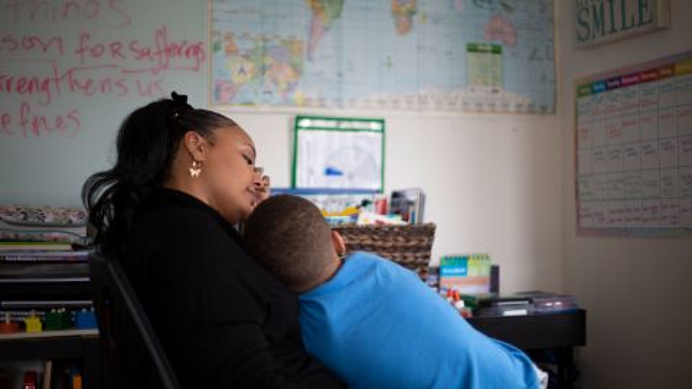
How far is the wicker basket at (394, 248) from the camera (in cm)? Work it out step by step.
Edges: (334, 229), (435, 226)
True span ≈ 33.4 cm
Span in the image = √((435 − 334)² + (229 − 226)²) = 101 px
Focal length ≈ 690 px
Distance from the camera = focal length × true span / span in the image = 690 × 33.4 / 101 = 228.2 cm
